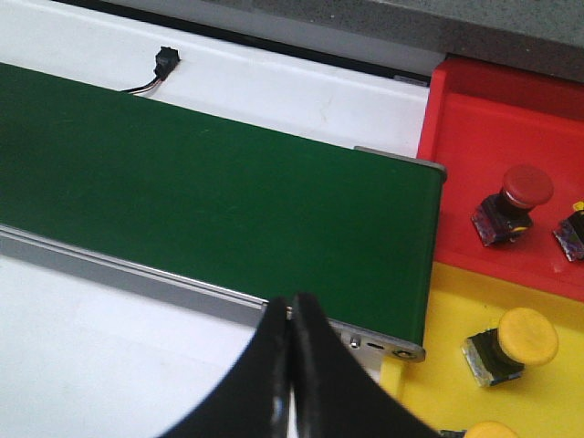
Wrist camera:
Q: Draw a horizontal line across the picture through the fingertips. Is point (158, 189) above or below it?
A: above
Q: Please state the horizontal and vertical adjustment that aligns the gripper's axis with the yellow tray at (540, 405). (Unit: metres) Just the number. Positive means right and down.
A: [+0.183, +0.185]
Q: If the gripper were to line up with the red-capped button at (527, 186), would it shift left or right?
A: right
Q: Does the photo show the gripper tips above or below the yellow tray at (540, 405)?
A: above
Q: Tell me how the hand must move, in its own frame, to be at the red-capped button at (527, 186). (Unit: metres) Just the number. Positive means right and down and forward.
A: [+0.180, +0.036, +0.237]
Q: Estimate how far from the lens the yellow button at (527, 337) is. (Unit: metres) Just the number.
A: 0.289
